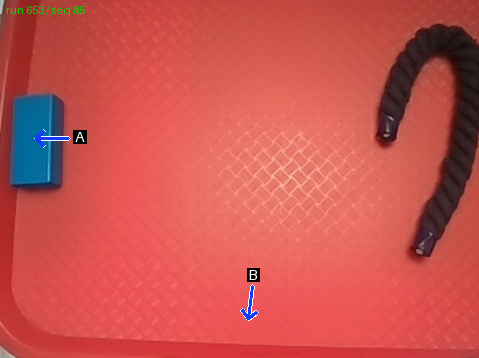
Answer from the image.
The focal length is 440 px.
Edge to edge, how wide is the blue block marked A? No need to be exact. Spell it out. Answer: Three centimetres
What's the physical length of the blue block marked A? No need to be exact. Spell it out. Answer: Six centimetres
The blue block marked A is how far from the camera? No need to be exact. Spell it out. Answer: Twenty-nine centimetres
